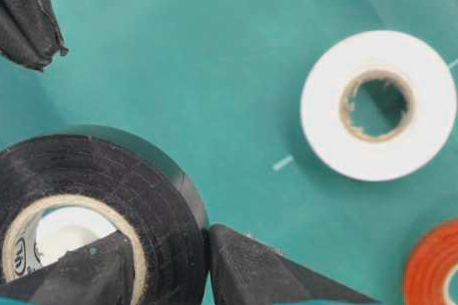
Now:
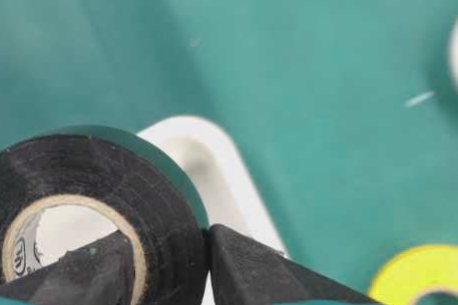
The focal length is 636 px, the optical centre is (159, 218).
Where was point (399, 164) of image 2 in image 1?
[273, 226]
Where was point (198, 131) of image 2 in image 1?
[84, 220]
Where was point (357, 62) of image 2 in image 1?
[221, 137]
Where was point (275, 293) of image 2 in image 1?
on the gripper
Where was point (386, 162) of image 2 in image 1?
[262, 226]
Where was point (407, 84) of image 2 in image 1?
[268, 151]
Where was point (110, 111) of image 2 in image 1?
hidden
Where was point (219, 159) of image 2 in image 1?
hidden
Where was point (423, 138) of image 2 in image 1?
[290, 199]
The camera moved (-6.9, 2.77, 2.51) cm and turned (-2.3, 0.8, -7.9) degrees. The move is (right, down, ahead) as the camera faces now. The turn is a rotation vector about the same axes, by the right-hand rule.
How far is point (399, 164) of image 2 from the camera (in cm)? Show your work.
Same point in image 1: (273, 226)
Lens distortion: small
Corrected for the turn = (273, 226) rotated by (2.3, -0.8, 7.9) degrees = (263, 216)
Shift in x = 263 - 399 = -136 px
Pixels from centre = 263 - 159 = 104 px
Depth = (focal length * move right - pixels from centre * move ahead) / shift = (636 * (-6.9) - 104 * 2.51) / (-136) = (-4388.4 - 261.04) / (-136) = -4649.44 / (-136) = 34.2 cm
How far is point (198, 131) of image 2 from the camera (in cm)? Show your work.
Same point in image 1: (84, 220)
Lens distortion: small
Corrected for the turn = (84, 220) rotated by (2.3, -0.8, 7.9) degrees = (77, 184)
Shift in x = 77 - 198 = -121 px
Pixels from centre = 77 - 159 = -82 px
Depth = (focal length * move right - pixels from centre * move ahead) / shift = (636 * (-6.9) - (-82) * 2.51) / (-121) = (-4388.4 - (-205.82)) / (-121) = -4182.58 / (-121) = 34.6 cm
